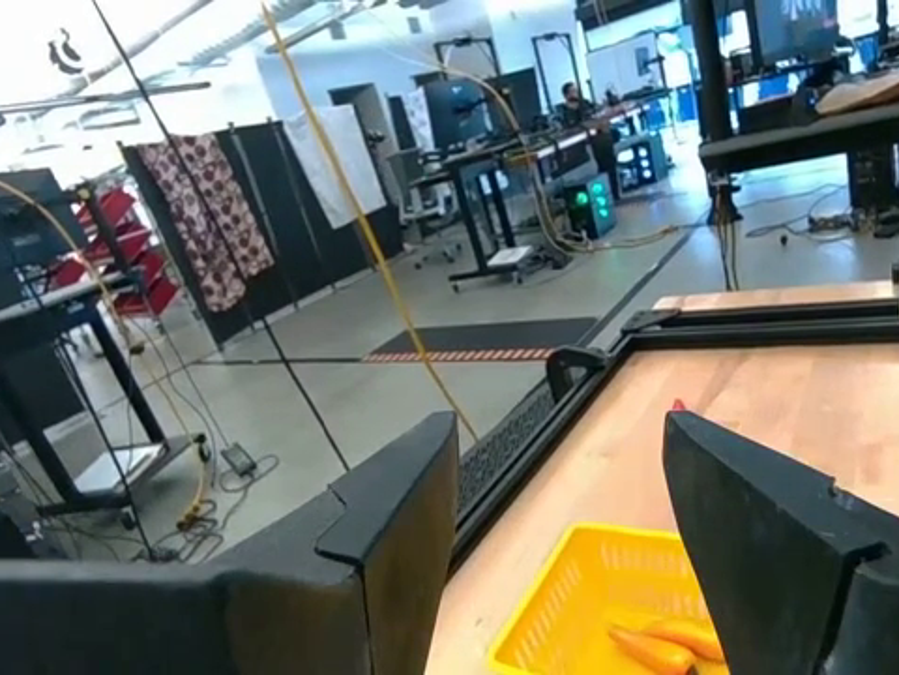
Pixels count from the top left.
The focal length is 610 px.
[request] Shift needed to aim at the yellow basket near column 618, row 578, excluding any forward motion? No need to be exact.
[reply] Right 56 millimetres and down 205 millimetres
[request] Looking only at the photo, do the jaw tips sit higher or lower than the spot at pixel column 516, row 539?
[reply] Higher
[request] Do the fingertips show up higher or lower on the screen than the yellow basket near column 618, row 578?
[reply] Higher
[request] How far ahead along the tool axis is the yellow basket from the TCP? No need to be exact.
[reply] 201 millimetres
